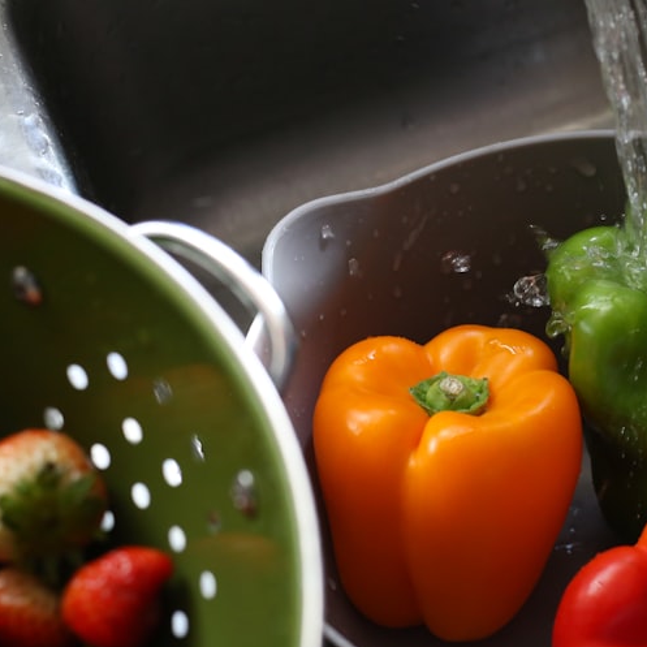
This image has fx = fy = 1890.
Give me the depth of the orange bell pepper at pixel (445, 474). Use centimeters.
56.8
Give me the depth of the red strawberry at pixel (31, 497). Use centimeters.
49.4
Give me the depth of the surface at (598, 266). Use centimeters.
61.2
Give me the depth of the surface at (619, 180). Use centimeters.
64.0
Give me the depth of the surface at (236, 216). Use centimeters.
75.7
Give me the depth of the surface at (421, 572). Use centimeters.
58.2
